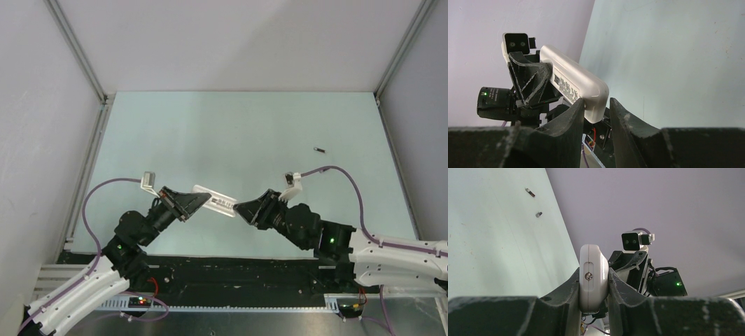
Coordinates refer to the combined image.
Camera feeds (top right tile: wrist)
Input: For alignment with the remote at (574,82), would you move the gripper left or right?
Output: left
